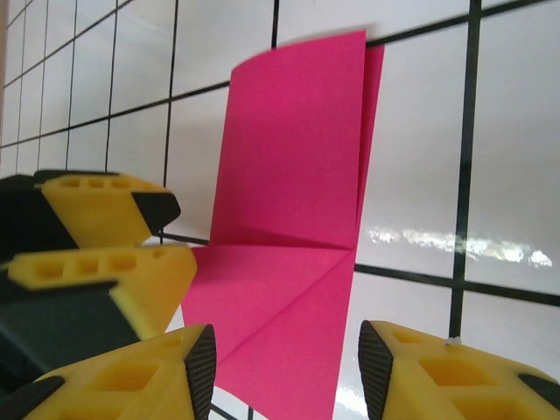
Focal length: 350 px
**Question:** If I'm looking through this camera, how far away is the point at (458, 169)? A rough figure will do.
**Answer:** 13 cm

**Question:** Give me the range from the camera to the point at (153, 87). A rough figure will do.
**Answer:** 27 cm

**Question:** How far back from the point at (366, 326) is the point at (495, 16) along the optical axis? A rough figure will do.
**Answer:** 3 cm

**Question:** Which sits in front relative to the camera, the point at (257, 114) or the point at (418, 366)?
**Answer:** The point at (418, 366)

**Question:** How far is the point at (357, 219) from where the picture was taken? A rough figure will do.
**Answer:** 15 cm

